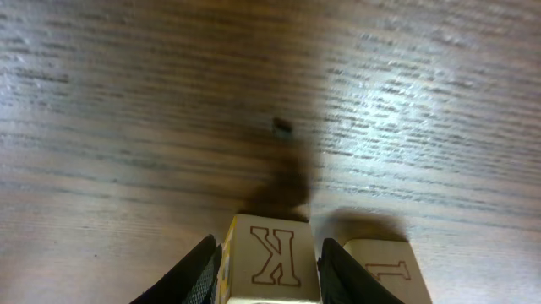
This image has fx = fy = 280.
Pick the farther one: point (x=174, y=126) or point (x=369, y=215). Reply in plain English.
Of point (x=174, y=126) and point (x=369, y=215), the one with the larger depth is point (x=369, y=215).
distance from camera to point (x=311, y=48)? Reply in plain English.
Point (x=311, y=48) appears at a camera distance of 57 millimeters.
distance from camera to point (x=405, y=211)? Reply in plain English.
The distance between the lens and point (x=405, y=211) is 105 millimeters.
